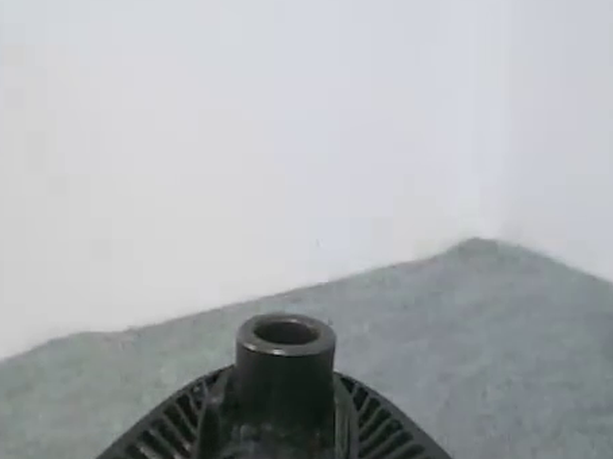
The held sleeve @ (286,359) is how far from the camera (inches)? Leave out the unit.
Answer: 4.3
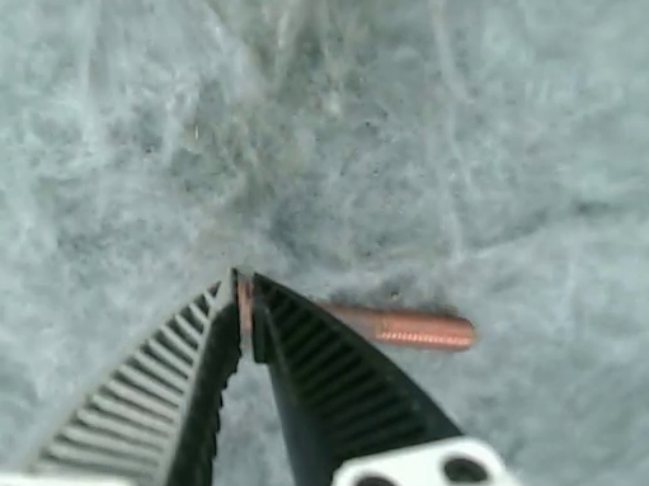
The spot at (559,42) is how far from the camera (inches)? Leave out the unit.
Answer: 6.0
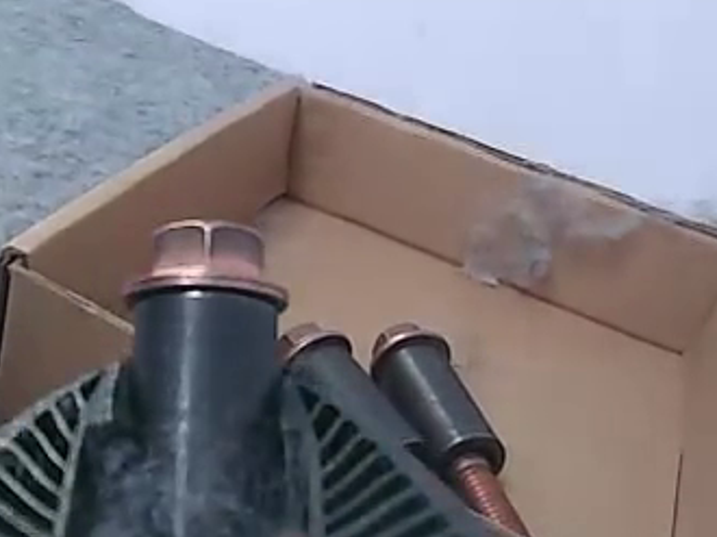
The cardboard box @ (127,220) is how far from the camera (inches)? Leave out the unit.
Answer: 9.2
